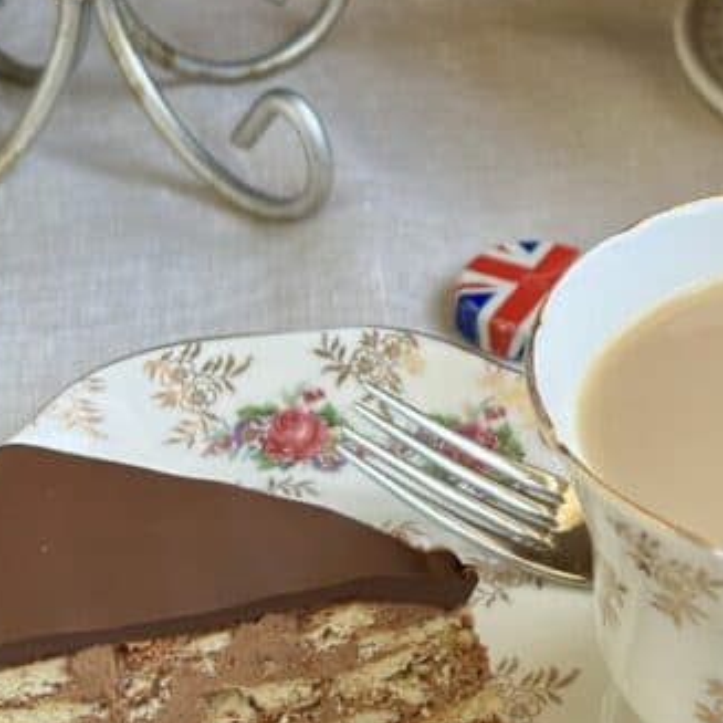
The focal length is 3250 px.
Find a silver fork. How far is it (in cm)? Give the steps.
Location: (472, 487)
Endpoints: (350, 416), (591, 562)
Span in the image = √((591 - 350)² + (562 - 416)²) = 282 px
Physical span ≈ 4.2 cm
Depth = focal length · physical span / span in the image = 3250 · 4.2 / 282 = 48.4 cm
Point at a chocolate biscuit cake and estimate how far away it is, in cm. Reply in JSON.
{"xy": [162, 666], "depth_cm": 45.1}
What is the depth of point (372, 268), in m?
0.587
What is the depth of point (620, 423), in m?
0.444
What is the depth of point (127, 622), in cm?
44.4
